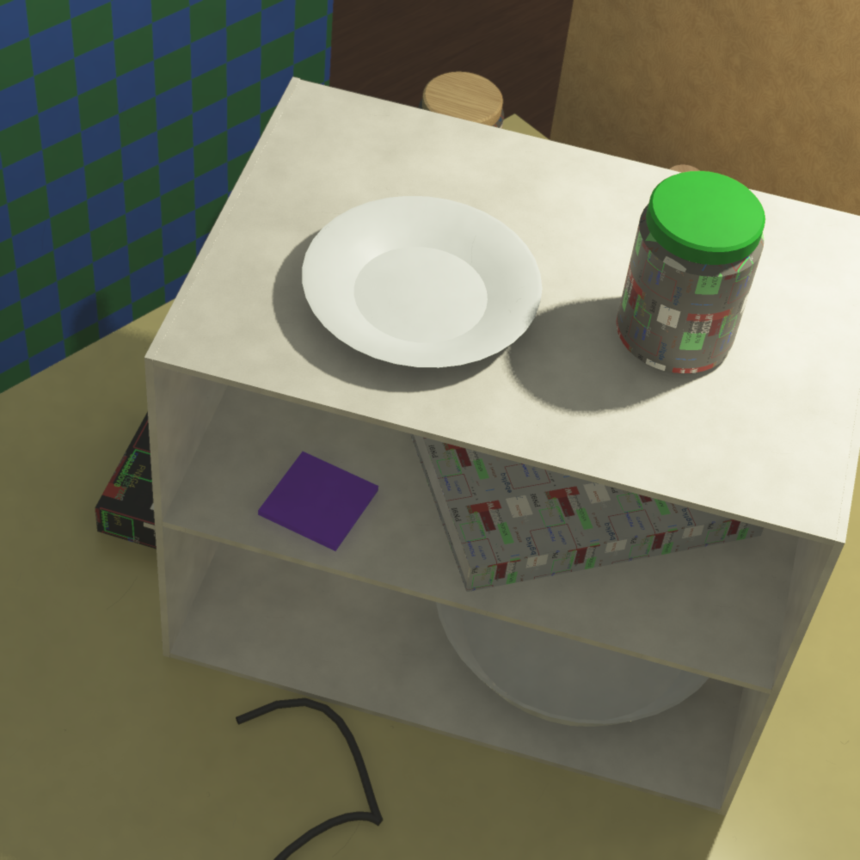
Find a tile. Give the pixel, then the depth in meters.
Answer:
[318,500], 1.284 meters

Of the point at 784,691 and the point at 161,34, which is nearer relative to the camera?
the point at 784,691

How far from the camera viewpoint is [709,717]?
55.19 inches

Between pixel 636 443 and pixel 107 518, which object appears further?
pixel 107 518

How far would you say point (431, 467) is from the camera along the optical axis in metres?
1.30

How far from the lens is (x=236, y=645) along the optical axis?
141.0 centimetres

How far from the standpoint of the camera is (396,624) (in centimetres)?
143.4

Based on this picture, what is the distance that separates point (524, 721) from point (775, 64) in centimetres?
68.1

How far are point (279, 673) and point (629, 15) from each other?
78.7cm

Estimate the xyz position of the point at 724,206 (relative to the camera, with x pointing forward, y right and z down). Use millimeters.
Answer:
(1102, 183, -139)

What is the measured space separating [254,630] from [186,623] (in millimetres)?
55

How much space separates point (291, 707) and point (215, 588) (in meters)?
0.13

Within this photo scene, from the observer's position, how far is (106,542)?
4.825 feet

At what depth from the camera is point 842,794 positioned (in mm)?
1374

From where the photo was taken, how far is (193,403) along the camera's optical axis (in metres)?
1.27

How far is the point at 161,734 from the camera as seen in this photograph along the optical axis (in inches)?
53.52

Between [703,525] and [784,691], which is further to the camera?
[784,691]

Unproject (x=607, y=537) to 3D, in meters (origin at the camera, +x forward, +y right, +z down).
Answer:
(1.254, 0.126, 0.076)

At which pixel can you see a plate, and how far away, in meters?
[421,281], 1.196 meters
